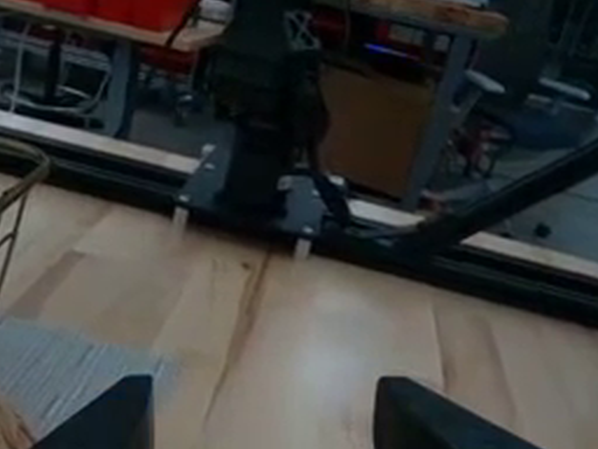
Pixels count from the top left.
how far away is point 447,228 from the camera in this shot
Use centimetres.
67.4 centimetres.
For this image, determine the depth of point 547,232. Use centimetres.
351.2 centimetres.
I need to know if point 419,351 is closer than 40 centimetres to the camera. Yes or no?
No.
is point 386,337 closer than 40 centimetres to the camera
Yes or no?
No.
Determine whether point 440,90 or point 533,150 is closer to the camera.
Point 440,90.
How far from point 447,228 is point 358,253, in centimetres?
7.9 centimetres.
